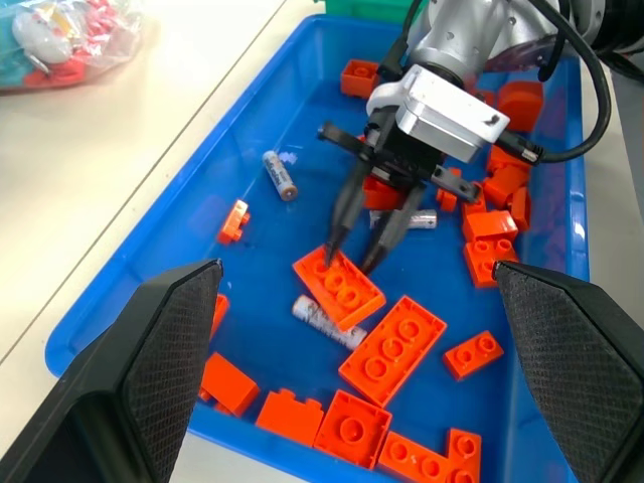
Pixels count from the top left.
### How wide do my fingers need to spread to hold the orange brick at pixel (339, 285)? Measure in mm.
about 32 millimeters

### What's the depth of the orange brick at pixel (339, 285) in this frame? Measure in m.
about 0.243 meters

